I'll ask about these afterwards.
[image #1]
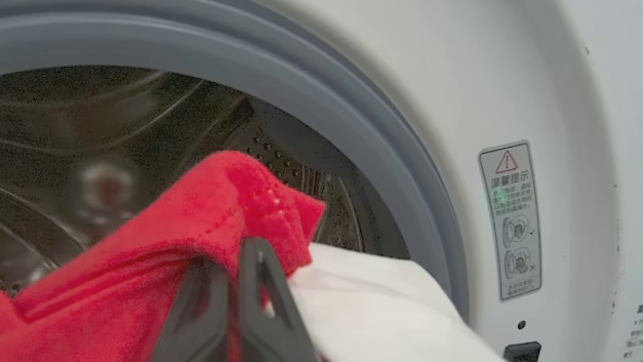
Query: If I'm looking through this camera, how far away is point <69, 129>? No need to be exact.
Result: Roughly 41 cm from the viewpoint.
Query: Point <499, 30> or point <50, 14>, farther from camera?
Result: Point <499, 30> is the more distant one.
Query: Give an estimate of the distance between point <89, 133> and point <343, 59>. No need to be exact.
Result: approx 32 cm
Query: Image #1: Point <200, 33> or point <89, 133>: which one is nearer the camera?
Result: Point <200, 33> sits closer.
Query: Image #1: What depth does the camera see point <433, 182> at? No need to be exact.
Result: Around 21 cm.
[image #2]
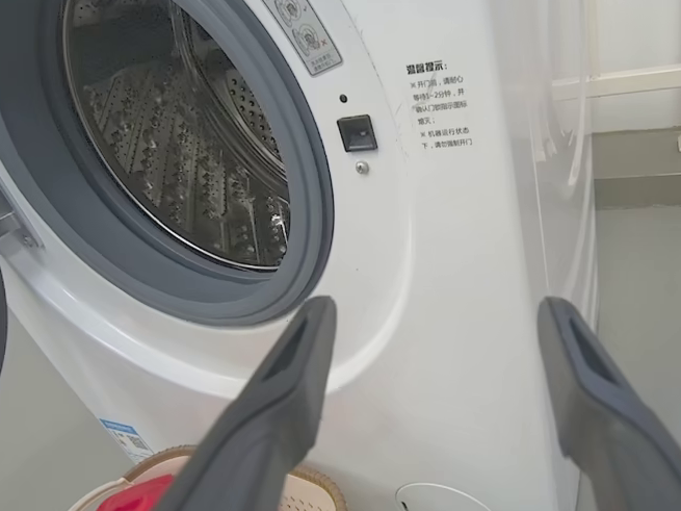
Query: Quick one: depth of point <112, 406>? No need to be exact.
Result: It's roughly 63 cm from the lens.
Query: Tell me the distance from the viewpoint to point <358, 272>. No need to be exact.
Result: 36 cm.
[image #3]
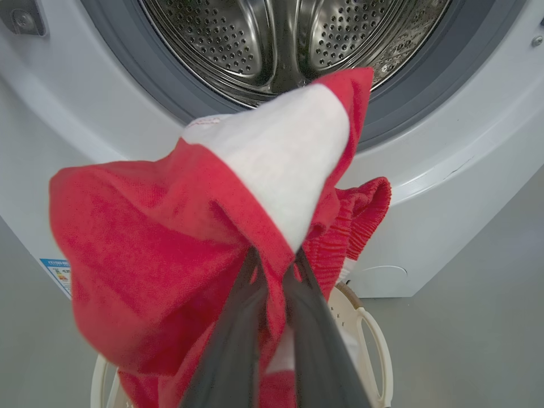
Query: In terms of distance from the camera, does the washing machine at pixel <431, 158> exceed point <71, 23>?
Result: Yes.
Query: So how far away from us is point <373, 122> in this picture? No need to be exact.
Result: Point <373, 122> sits about 25 cm away.
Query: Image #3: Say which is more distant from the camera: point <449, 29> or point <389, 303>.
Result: It would be point <389, 303>.
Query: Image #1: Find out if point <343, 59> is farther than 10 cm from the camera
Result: Yes.
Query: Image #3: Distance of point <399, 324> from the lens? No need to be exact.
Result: Approximately 44 cm.
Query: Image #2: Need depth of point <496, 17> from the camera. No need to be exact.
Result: 22 cm or so.
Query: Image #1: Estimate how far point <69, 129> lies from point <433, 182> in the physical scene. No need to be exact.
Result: Somewhere around 34 cm.
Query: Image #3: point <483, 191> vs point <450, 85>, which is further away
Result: Probably point <483, 191>.
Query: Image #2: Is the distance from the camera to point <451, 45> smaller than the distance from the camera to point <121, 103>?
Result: Yes.
